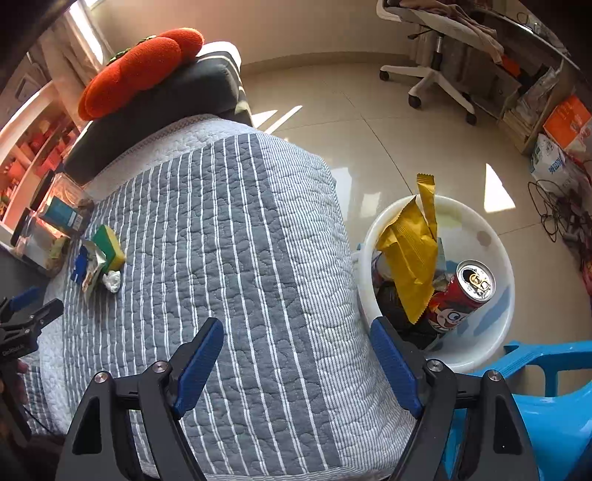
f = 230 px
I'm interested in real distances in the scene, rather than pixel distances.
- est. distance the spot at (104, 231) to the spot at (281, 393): 14.3 inches
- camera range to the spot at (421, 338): 9.4 inches
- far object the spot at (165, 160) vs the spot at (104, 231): The spot at (165, 160)
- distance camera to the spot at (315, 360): 8.0 inches
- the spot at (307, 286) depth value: 9.2 inches
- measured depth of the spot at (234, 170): 12.4 inches
